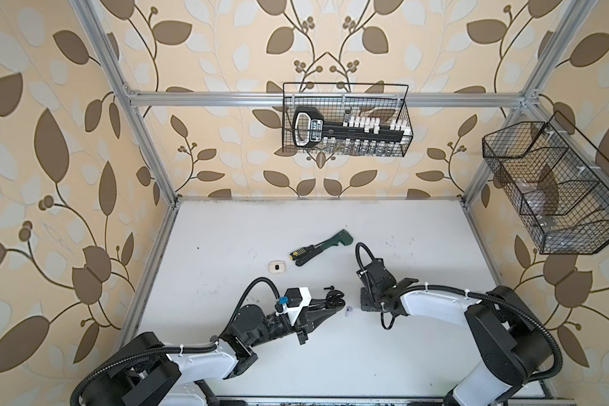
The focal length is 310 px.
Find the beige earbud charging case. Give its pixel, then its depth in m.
(274, 267), 1.004 m
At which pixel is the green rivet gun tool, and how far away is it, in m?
(301, 255), 1.041 m
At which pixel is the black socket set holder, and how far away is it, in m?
(310, 128), 0.849 m
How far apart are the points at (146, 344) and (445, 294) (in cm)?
51.7
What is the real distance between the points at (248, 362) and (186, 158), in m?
0.770
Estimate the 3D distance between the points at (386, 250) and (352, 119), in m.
0.478
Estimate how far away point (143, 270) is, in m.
1.077
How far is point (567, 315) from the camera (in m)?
0.804
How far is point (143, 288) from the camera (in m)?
1.036
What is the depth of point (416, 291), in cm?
63.7
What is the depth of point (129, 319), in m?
0.969
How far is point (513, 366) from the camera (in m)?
0.452
